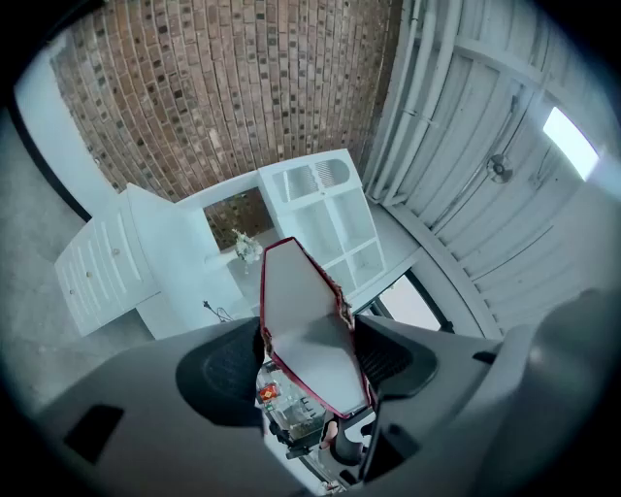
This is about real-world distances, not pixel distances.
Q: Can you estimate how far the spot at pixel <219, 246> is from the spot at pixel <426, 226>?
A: It's about 2.54 m.
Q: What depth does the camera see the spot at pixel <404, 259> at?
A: Roughly 1.55 m from the viewpoint.
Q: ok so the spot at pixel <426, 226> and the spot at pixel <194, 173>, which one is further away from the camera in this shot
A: The spot at pixel <426, 226> is further.
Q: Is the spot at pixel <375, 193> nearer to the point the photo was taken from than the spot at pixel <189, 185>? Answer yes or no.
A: No.
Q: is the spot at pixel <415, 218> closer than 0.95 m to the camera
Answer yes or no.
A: No.
